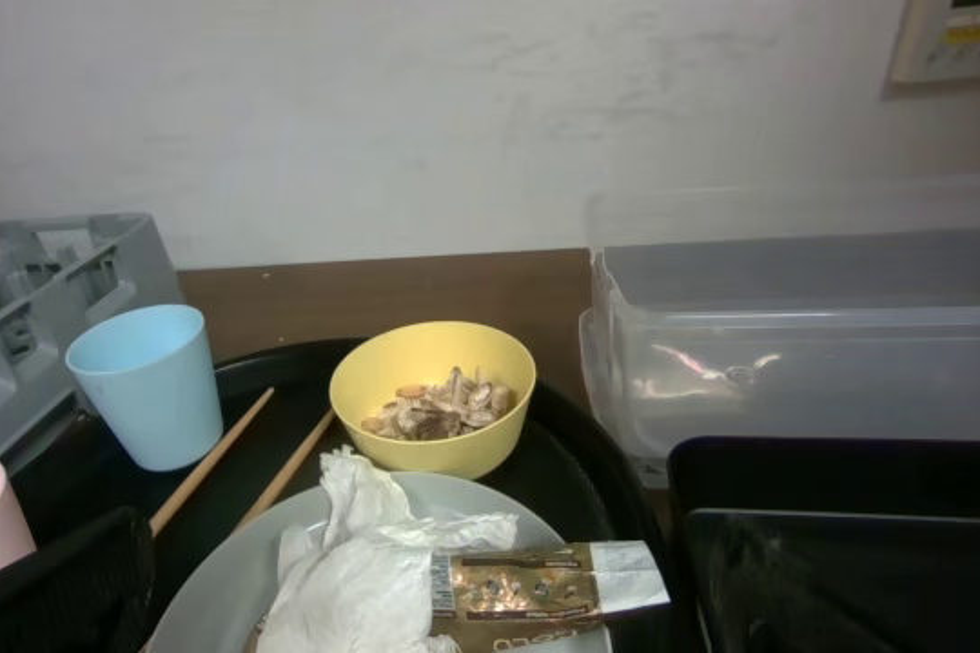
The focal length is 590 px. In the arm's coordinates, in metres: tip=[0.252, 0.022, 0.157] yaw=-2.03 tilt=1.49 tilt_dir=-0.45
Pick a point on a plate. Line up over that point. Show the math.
Plate: at (216, 581)
Where the gripper would land: below the picture
Offset right in the picture ≈ -0.114 m
Offset up in the picture ≈ 0.111 m
Picture right, in the arm's axes = (cos(yaw), sin(yaw)) = (cos(-2.03), sin(-2.03)) = (-0.443, -0.896)
Picture up, in the arm's axes = (-sin(yaw), cos(yaw)) = (0.896, -0.443)
Move = offset right * picture right + offset up * picture up = -0.114 * (-0.443, -0.896) + 0.111 * (0.896, -0.443) = (0.150, 0.053) m
New position = tip + move = (0.252, 0.022) + (0.150, 0.053) = (0.402, 0.075) m
Distance to move = sqrt(0.150^2 + 0.053^2) = 0.159 m
Lined up before moving (within 0.02 m)? 0.159 >= 0.02, so no
